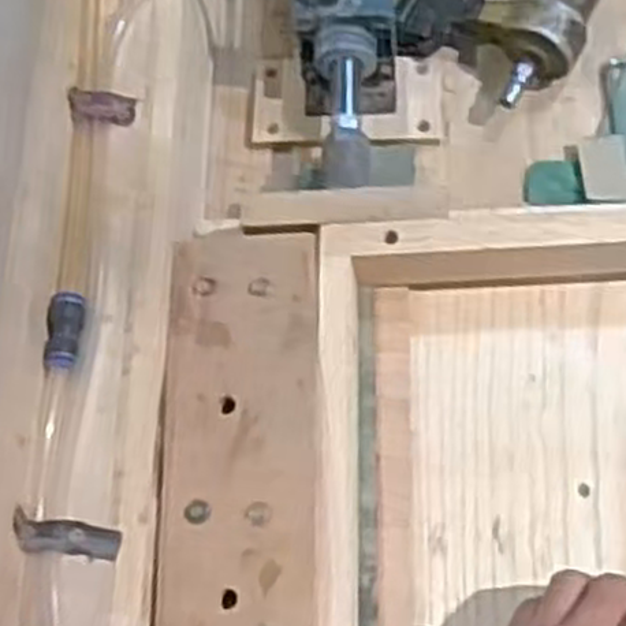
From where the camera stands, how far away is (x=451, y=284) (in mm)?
615

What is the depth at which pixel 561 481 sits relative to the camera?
589 mm

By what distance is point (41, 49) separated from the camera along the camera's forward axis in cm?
58.7

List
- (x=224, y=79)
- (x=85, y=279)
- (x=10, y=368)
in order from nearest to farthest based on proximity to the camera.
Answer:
(x=10, y=368) → (x=85, y=279) → (x=224, y=79)

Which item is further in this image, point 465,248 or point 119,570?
point 465,248

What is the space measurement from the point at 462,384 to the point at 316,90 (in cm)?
21.9

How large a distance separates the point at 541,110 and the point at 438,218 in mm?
150

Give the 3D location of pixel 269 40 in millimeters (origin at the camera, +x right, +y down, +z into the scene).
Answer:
(-28, -183, 736)

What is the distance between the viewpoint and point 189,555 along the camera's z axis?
544 millimetres

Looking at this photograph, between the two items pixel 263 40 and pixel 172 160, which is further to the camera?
pixel 263 40

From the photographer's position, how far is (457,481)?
1.957 ft

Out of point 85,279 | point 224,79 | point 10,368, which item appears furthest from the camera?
point 224,79

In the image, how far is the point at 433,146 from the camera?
0.69m

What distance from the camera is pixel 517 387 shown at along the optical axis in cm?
61.4

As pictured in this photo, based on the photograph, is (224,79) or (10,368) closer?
(10,368)

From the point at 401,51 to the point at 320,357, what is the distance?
236 millimetres

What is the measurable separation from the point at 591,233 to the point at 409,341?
12.3cm

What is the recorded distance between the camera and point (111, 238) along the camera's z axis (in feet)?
1.96

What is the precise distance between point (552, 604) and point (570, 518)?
0.283ft

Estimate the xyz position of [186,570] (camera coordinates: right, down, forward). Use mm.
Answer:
(-61, 126, 541)

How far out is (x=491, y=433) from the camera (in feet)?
1.99

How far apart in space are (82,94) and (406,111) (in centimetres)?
20.3

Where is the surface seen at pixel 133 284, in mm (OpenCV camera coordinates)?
(-94, -15, 590)
